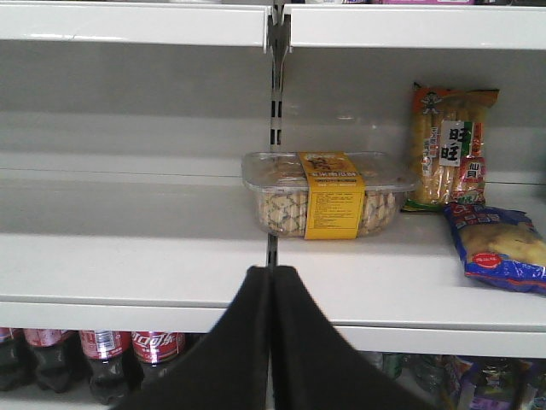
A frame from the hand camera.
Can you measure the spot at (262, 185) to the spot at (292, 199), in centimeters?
Around 4.4cm, point to point.
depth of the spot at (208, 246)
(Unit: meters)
Close to 0.570m.
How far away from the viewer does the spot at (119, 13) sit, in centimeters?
It's roughly 34.5cm from the lens.
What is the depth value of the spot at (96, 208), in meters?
Somewhere near 0.673m.
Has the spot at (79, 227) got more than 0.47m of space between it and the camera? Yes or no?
yes
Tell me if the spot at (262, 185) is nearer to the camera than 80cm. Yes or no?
yes
